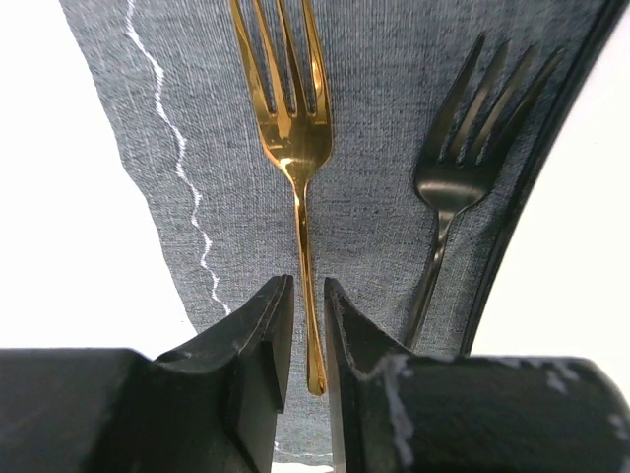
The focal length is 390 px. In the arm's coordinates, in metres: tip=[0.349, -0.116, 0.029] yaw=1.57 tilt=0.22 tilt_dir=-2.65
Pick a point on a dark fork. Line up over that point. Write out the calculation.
Dark fork: at (451, 184)
Where the gripper would land: (312, 259)
Offset right in the picture ~ 0.048 m
Offset up in the picture ~ 0.040 m
Picture right, in the arm's axes = (cos(yaw), sin(yaw)) = (cos(1.57), sin(1.57)) = (0.001, 1.000)
Picture up, in the arm's axes = (-sin(yaw), cos(yaw)) = (-1.000, 0.001)
Move = offset right * picture right + offset up * picture up = 0.048 * (0.001, 1.000) + 0.040 * (-1.000, 0.001) = (-0.040, 0.048) m
New position = tip + move = (0.349, -0.116) + (-0.040, 0.048) = (0.309, -0.068) m
Distance to move = sqrt((-0.040)**2 + 0.048**2) = 0.062 m
Lined up before the move (within 0.02 m)? 0.062 >= 0.02, so no
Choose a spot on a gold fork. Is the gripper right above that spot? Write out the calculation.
Gold fork: at (296, 137)
Where the gripper would land: (312, 259)
Offset right in the picture ~ -0.003 m
Offset up in the picture ~ 0.054 m
Picture right, in the arm's axes = (cos(yaw), sin(yaw)) = (cos(1.57), sin(1.57)) = (0.001, 1.000)
Picture up, in the arm's axes = (-sin(yaw), cos(yaw)) = (-1.000, 0.001)
Move = offset right * picture right + offset up * picture up = -0.003 * (0.001, 1.000) + 0.054 * (-1.000, 0.001) = (-0.054, -0.003) m
New position = tip + move = (0.349, -0.116) + (-0.054, -0.003) = (0.295, -0.119) m
Distance to move = sqrt((-0.054)**2 + (-0.003)**2) = 0.054 m
Lined up (within 0.02 m)? 0.054 >= 0.02, so no
